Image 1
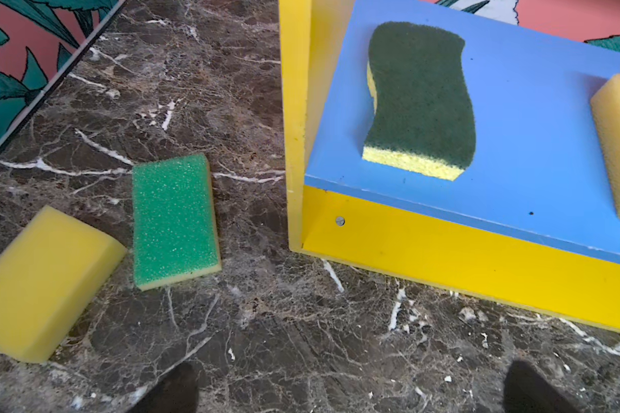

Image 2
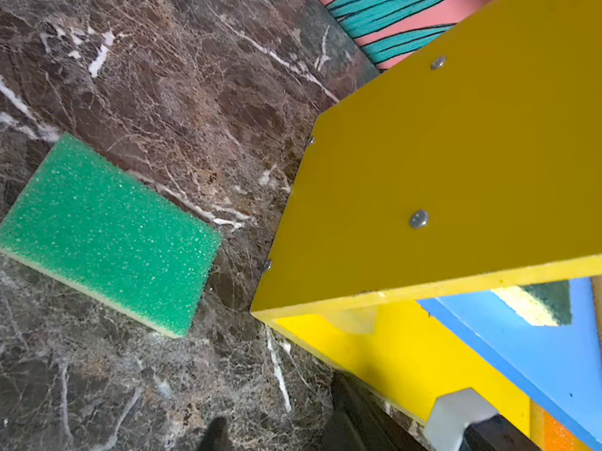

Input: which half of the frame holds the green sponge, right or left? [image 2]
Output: left
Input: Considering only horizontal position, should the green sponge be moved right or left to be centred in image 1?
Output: left
